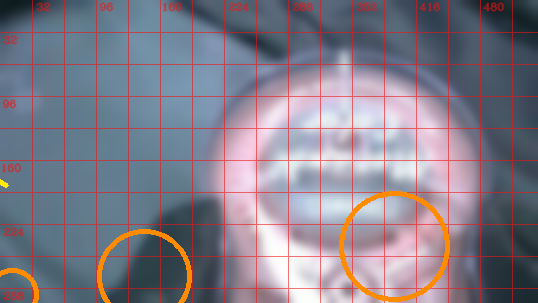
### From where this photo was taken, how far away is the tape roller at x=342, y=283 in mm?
90 millimeters

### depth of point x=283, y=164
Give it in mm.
100 millimeters

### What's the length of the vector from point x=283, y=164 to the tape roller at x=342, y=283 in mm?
21 millimeters

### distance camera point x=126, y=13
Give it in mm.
174 millimeters

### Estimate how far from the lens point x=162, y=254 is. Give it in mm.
83 millimeters

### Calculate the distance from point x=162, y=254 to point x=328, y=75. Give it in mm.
44 millimeters

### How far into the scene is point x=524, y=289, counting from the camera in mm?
79 millimeters

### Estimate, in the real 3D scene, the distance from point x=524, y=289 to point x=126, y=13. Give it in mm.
129 millimeters

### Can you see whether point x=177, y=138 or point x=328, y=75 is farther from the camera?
point x=177, y=138

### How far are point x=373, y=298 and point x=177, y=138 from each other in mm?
79 millimeters

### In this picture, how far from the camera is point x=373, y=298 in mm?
89 millimeters

